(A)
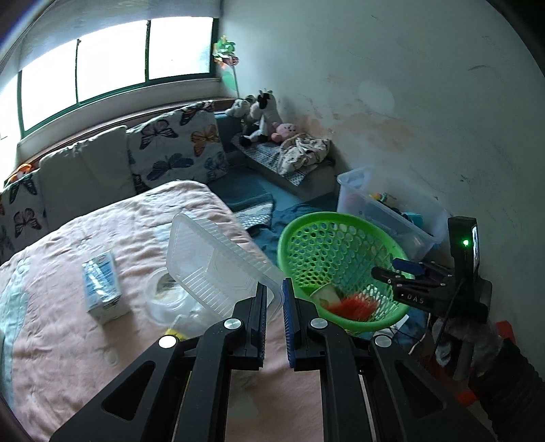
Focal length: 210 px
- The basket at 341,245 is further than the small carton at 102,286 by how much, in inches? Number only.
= 10
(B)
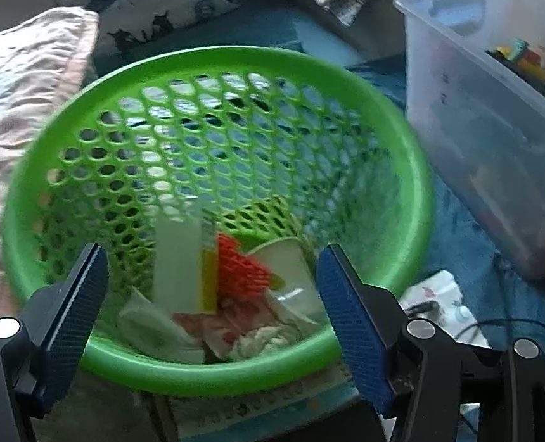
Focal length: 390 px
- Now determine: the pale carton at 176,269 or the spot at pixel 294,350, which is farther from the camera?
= pale carton at 176,269
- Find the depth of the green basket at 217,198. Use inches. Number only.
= 17
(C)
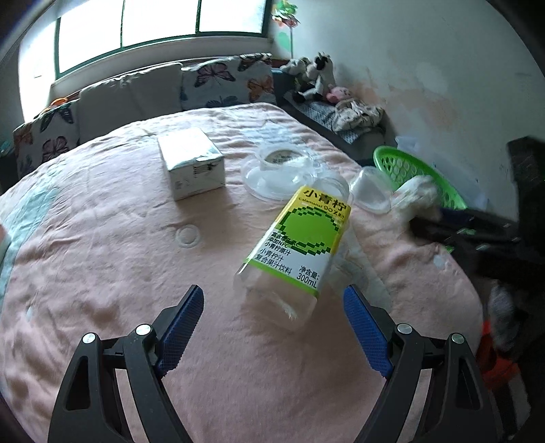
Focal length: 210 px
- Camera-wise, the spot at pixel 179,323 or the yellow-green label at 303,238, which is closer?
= spot at pixel 179,323
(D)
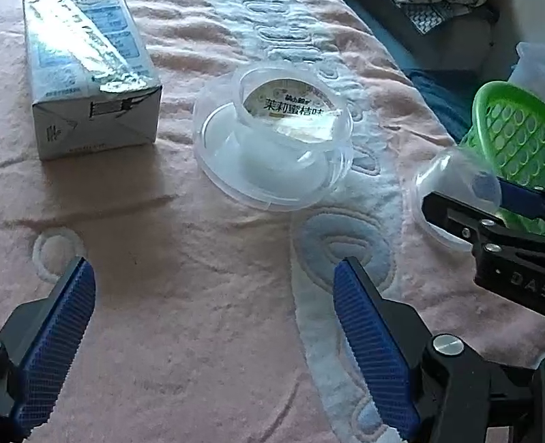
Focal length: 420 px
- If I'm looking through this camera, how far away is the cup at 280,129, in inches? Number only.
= 9
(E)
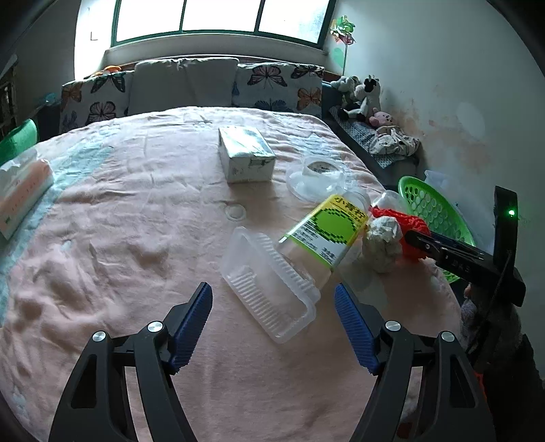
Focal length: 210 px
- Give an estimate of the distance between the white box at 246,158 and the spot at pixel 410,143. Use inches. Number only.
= 43
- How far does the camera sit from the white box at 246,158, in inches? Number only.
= 10
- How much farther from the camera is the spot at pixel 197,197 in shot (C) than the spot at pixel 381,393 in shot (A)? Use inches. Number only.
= 7
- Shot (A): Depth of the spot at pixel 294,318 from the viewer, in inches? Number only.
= 3
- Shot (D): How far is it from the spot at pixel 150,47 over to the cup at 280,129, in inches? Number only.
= 5
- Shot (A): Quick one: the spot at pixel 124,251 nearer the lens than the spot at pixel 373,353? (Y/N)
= N
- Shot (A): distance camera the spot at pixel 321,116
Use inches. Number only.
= 40
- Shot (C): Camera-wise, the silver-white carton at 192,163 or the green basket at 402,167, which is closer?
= silver-white carton
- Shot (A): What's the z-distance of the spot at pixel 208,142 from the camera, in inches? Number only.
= 44
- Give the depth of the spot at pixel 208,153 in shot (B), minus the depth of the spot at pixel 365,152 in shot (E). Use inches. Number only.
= -27
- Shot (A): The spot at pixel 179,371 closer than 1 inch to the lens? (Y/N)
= N
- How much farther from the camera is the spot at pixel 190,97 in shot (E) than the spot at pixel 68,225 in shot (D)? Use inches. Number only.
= 27
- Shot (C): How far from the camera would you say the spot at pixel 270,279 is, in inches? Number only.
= 5
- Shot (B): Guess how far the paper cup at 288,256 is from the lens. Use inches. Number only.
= 16
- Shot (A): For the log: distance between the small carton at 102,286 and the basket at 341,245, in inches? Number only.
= 19
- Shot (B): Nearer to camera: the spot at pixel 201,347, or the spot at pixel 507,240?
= spot at pixel 201,347
